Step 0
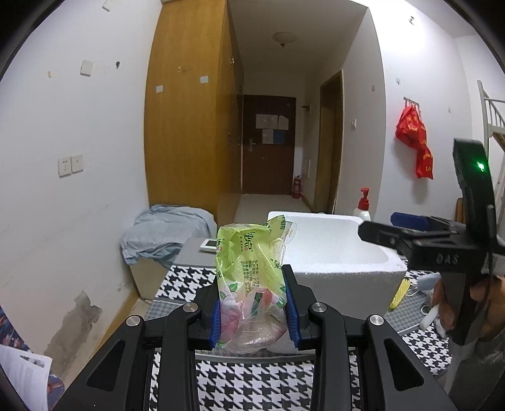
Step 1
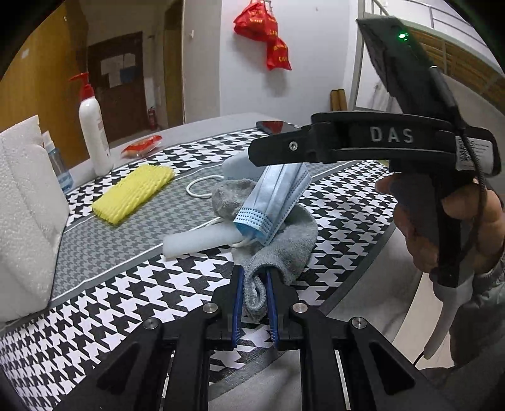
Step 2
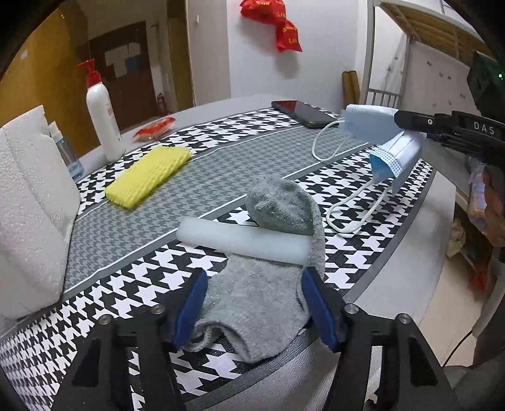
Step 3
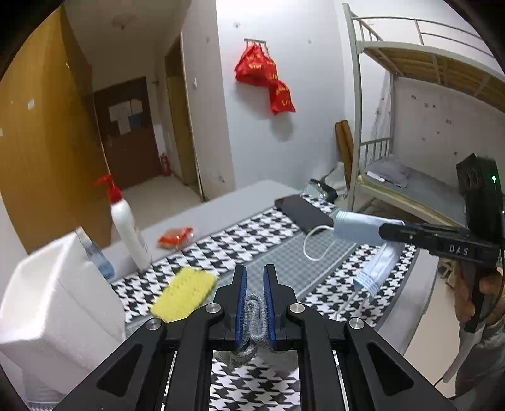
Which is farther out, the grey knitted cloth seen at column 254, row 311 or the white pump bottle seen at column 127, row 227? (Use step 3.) Probably the white pump bottle.
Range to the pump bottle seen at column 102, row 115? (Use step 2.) Roughly 8.0 inches from the viewpoint.
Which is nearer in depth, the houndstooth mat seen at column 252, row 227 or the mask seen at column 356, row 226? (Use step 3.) The mask, I think.
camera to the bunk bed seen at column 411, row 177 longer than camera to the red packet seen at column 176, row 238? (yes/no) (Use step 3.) yes
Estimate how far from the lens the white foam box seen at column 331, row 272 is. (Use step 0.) Depth: 6.9 inches.
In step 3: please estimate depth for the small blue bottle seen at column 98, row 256 Roughly 12.0 inches from the viewpoint.
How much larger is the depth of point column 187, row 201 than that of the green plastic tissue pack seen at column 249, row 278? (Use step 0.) My estimate is 53.3 inches.
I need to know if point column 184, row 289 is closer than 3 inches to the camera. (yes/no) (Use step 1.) no
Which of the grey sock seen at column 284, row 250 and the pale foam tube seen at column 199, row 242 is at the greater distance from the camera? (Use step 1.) It would be the pale foam tube.
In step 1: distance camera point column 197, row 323 The depth is 2.6 inches.
